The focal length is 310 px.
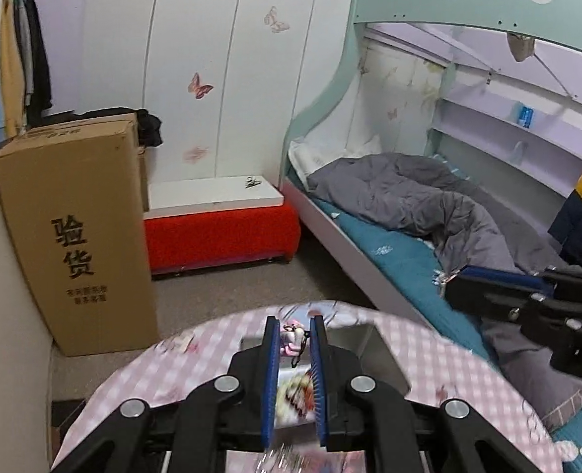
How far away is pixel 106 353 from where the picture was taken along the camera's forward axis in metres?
0.991

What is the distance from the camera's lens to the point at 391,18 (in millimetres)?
1110

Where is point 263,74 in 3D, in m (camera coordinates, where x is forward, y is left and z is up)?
(1.395, 0.140, 0.817)

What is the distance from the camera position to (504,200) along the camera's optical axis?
159.2cm

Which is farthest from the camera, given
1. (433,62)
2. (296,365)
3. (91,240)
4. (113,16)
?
(433,62)

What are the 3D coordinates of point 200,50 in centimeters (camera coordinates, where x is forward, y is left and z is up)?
(120.6, 42.2, 87.5)

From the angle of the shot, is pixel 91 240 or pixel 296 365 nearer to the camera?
pixel 296 365

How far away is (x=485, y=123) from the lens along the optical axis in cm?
159.6

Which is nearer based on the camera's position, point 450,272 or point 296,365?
point 296,365

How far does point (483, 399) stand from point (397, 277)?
707 millimetres

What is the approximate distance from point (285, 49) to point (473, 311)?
1587mm

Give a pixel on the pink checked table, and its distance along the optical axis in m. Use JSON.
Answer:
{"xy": [134, 390], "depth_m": 0.259}

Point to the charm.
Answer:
(291, 338)

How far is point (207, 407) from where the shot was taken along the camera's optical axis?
6.7 centimetres

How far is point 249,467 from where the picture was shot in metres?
0.216

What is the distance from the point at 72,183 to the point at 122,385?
64.9cm

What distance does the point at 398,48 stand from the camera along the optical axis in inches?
61.53

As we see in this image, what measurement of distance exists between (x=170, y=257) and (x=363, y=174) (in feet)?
3.296

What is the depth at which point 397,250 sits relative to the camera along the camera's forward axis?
112.6cm
